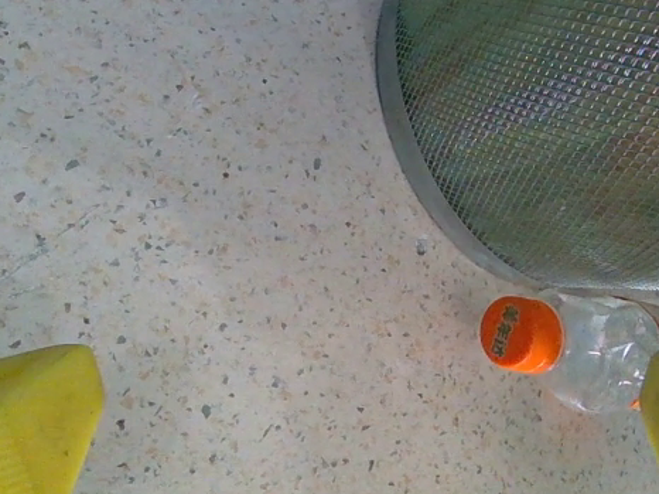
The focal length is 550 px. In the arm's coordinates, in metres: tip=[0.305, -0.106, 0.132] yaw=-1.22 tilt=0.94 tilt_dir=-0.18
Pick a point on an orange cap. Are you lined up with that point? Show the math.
Orange cap: at (521, 327)
Going straight down, the gripper lands at: (172, 359)
Error right in the picture ≈ 0.127 m
Error up in the picture ≈ 0.012 m
Picture right, in the arm's axes = (cos(yaw), sin(yaw)) = (cos(-1.22), sin(-1.22)) = (0.344, -0.939)
Picture up, in the arm's axes = (-sin(yaw), cos(yaw)) = (0.939, 0.344)
Move = error right × picture right + error up × picture up = 0.127 × (0.344, -0.939) + 0.012 × (0.939, 0.344) = (0.055, -0.115) m
New position = tip + move = (0.305, -0.106) + (0.055, -0.115) = (0.360, -0.221) m
Length of the move = √(0.055² + (-0.115)²) = 0.127 m
Lined up (within 0.02 m)? 0.127 ≥ 0.02, so no
